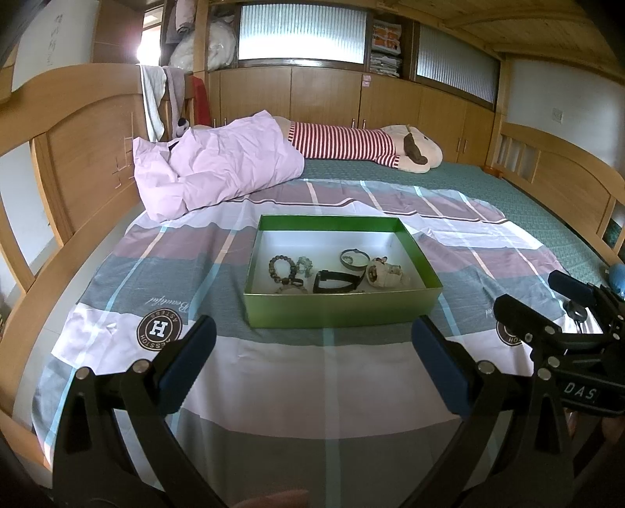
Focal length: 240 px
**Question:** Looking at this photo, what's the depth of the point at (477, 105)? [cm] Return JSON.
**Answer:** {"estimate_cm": 112.0}

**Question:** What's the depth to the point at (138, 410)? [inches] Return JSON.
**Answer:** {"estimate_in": 1.5}

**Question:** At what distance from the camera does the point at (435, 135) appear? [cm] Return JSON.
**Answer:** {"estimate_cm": 124.8}

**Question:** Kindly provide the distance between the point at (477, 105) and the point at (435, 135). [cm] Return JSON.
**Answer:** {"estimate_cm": 44.0}

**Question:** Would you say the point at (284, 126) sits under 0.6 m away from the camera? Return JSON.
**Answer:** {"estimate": false}

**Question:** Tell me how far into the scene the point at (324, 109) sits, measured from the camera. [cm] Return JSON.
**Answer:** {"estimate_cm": 113.9}

